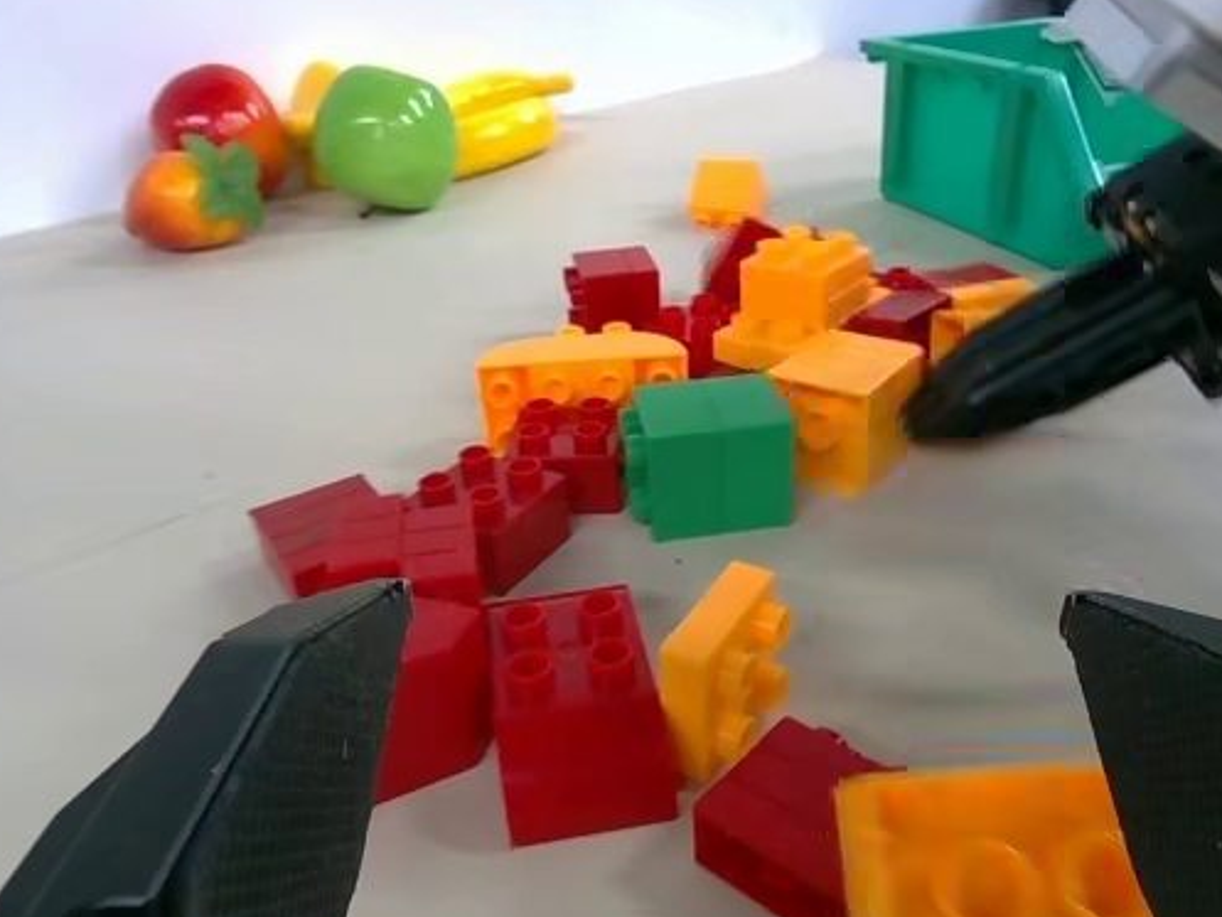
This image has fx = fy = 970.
How wide do my fingers need to spread to hold the green block at pixel <711, 443>? (in centimetres) Answer in JSON.

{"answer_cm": 3.9}

Estimate how far from the lens the green block at pixel <711, 443> is. (in centimetres) Answer in JSON.

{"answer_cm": 22.8}

